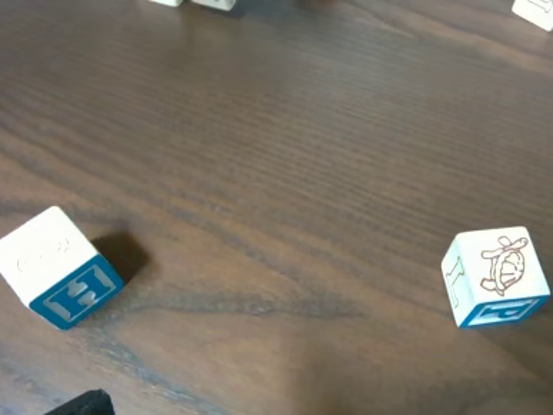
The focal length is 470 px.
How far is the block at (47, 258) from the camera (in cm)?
17.7
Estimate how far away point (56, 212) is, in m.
0.18
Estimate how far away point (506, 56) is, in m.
0.27
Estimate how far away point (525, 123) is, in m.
0.25
